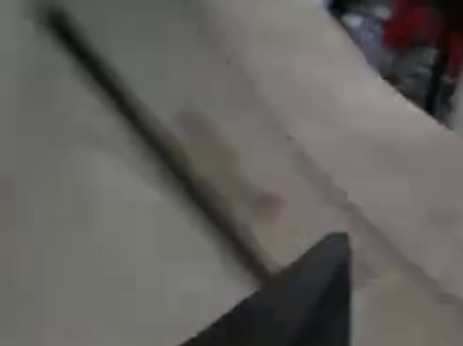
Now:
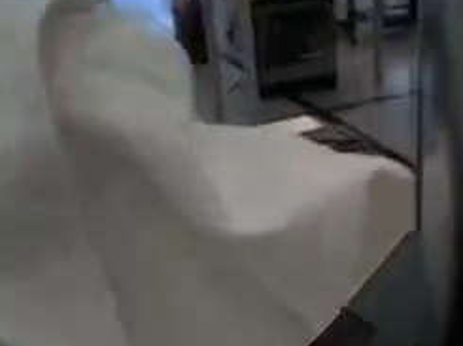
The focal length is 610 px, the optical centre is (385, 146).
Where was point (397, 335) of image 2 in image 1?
on the gripper
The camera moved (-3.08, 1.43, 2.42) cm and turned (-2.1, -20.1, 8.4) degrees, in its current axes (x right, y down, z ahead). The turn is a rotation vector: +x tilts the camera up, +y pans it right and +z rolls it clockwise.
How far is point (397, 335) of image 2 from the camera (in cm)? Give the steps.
In image 1: it moves with the camera, so can't triangulate
Depth ≈ 6.6 cm
